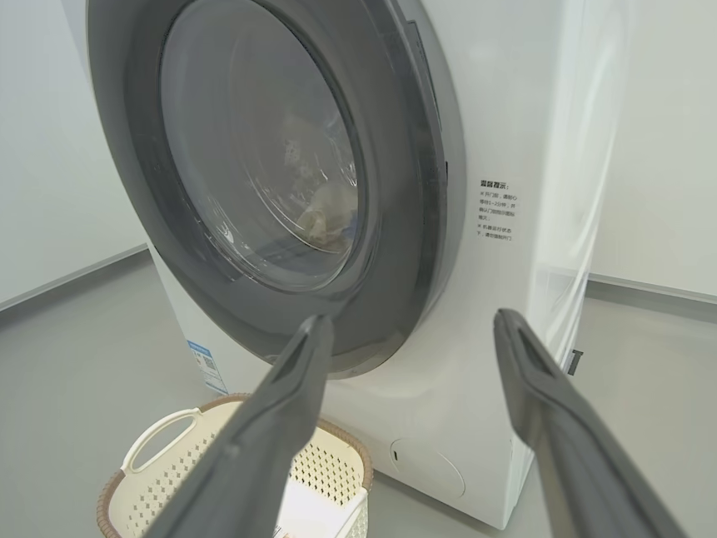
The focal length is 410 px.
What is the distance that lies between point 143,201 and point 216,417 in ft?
1.018

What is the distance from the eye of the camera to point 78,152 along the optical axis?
1.210m

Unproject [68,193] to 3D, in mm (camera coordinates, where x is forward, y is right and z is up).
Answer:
(1208, -776, 204)

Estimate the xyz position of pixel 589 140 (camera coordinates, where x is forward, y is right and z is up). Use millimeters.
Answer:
(372, 221, 125)

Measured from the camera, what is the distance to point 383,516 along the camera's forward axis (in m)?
0.565

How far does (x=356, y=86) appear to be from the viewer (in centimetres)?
29.8

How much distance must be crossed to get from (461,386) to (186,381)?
26.09 inches

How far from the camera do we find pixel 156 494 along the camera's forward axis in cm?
55.7

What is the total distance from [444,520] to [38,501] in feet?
2.031

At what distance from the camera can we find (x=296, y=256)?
535 millimetres

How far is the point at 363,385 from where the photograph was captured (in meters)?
0.517

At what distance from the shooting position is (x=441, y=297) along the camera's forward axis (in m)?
0.375

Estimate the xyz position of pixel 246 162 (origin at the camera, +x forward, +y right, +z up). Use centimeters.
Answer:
(54.8, -14.0, 13.5)

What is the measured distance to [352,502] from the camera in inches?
16.88

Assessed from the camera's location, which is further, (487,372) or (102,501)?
(102,501)

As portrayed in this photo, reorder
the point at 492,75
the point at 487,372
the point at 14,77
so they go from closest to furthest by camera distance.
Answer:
the point at 492,75, the point at 487,372, the point at 14,77

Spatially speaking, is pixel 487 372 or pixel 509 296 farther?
pixel 487 372

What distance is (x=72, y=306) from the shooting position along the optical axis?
1234mm

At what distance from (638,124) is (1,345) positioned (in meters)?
1.539

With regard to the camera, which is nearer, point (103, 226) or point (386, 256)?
point (386, 256)

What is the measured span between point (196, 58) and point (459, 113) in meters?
0.323

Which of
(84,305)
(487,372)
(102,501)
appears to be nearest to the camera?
(487,372)

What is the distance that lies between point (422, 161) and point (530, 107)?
7.9cm
